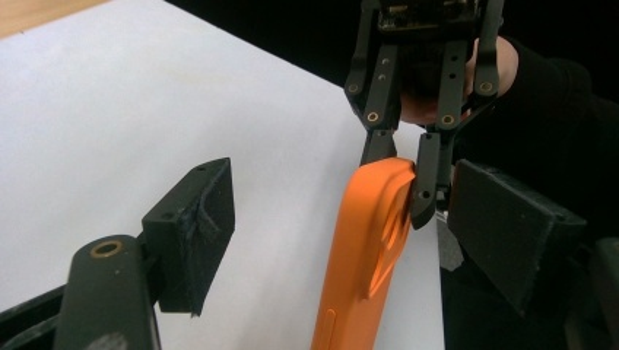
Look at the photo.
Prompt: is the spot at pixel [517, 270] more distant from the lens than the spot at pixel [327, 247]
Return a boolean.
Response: False

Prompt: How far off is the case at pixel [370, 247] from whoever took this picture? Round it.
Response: Roughly 0.10 m.

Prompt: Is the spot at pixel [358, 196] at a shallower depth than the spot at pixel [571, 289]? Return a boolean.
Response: False

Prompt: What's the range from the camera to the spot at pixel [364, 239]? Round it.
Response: That's 0.10 m.

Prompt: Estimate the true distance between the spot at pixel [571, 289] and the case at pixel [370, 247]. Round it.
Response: Somewhere around 0.05 m.

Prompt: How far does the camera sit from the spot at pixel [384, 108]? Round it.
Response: Roughly 0.16 m.

